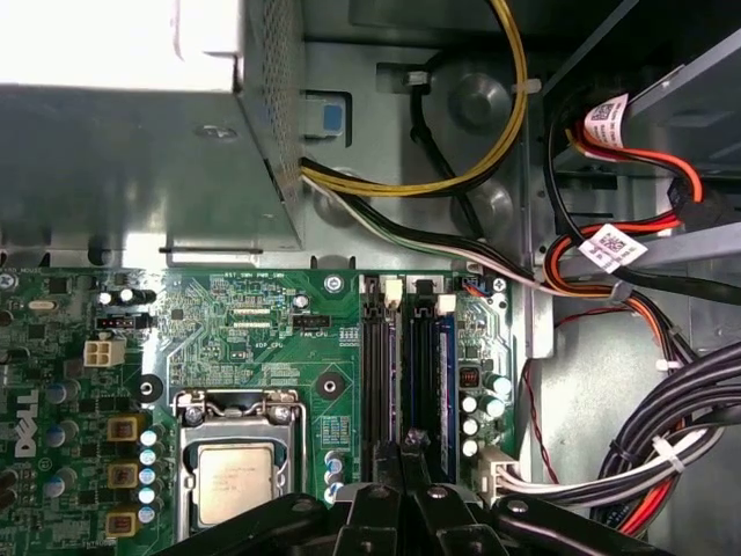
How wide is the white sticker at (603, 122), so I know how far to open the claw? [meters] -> The real-world width of the white sticker at (603, 122) is close to 0.011m.
